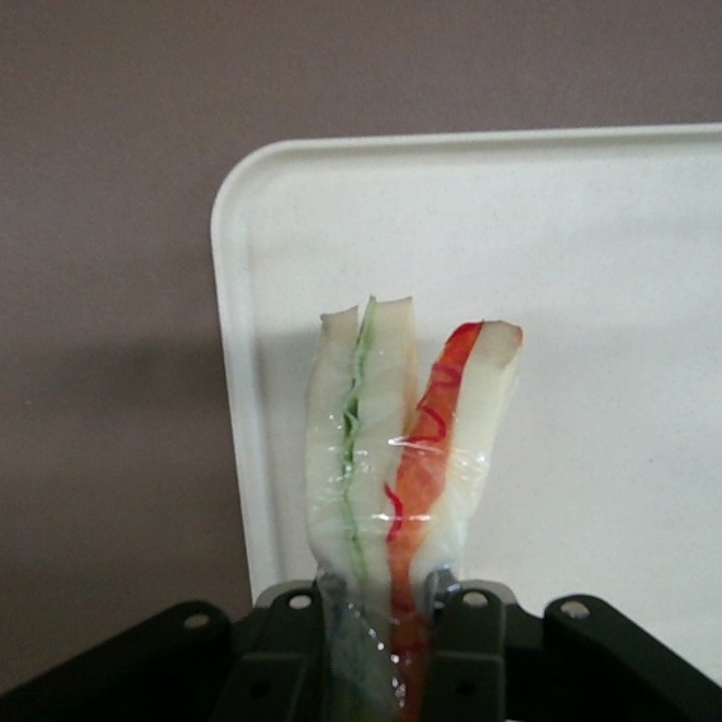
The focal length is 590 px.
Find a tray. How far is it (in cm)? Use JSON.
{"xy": [706, 455], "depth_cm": 25.7}
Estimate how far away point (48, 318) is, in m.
0.24
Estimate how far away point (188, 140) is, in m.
0.23
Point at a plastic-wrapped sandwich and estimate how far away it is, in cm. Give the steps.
Pixel: (397, 465)
Endpoints: (308, 495), (465, 530)
Apparent span = √((465 - 308)² + (530 - 495)²) = 161 px
True span ≈ 3.7 cm
Distance = focal length · true span / apparent span = 590 · 3.7 / 161 = 13.6 cm
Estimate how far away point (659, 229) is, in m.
0.24
